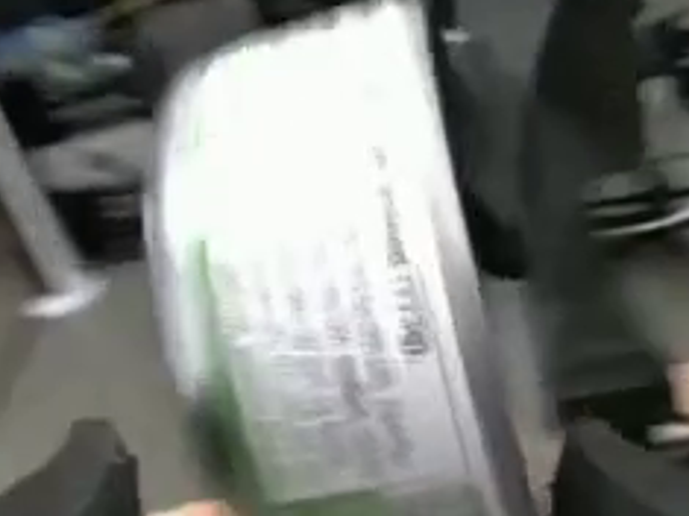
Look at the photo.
Looking at this photo, would you say the point at (39, 265) is nearer to the camera than the point at (491, 373)? (yes/no) -> no
So how far away from us is the point at (473, 1) in this picture? I need it in mm. No need to be exact. -> approximately 181 mm
how about the point at (397, 86), is it farther than 80 mm from the camera
(yes/no) -> yes
